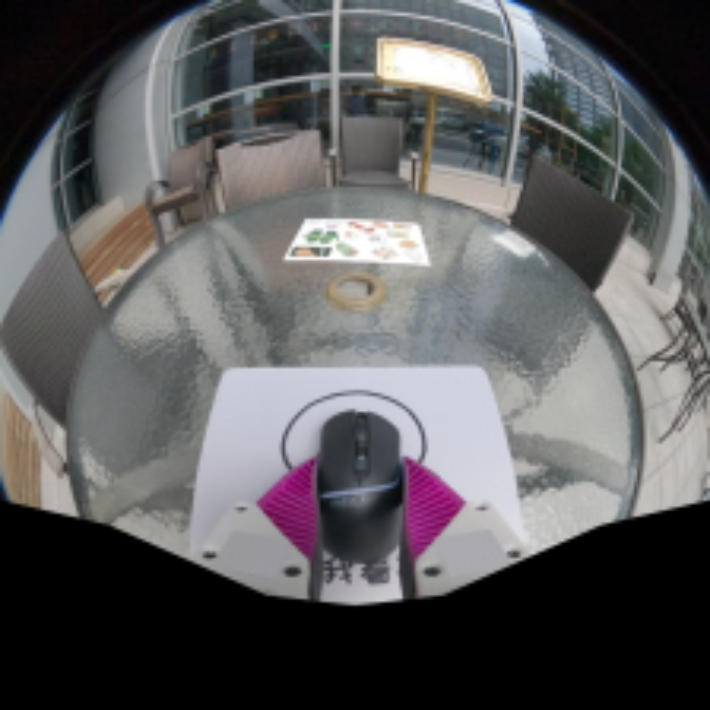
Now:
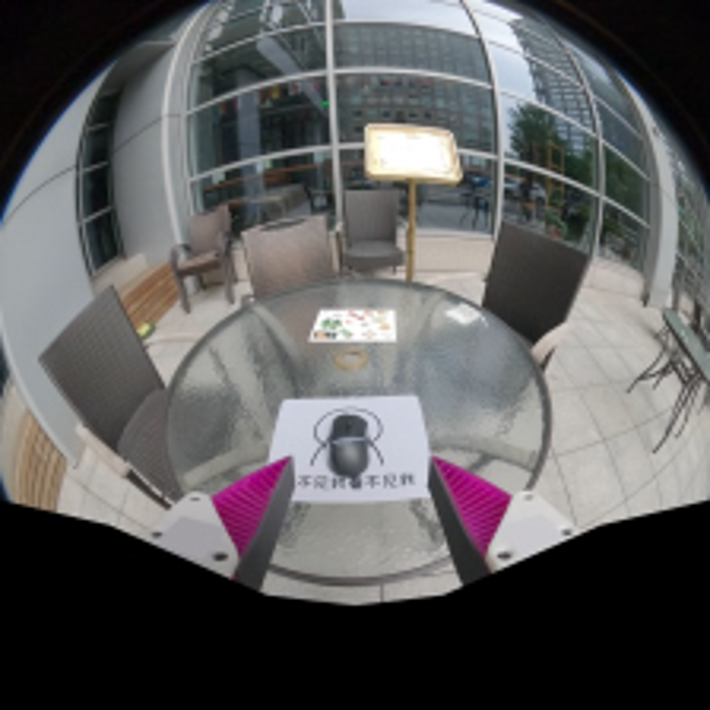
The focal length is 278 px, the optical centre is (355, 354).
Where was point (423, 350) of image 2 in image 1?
[474, 284]
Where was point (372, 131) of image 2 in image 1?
[385, 44]
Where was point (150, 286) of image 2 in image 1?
[125, 228]
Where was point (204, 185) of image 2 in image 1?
[188, 120]
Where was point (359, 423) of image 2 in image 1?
[383, 434]
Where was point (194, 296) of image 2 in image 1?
[172, 234]
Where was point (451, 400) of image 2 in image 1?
[535, 377]
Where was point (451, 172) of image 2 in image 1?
[479, 91]
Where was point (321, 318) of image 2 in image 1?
[307, 229]
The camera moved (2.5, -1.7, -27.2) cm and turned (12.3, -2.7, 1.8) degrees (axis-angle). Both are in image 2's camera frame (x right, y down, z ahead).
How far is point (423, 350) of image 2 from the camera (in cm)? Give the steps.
Same point in image 1: (474, 284)
Lens distortion: too large to triangulate
Depth ≈ 63.8 cm
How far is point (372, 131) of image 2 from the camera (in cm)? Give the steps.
Same point in image 1: (385, 44)
Lens distortion: too large to triangulate
Depth ≈ 96.2 cm
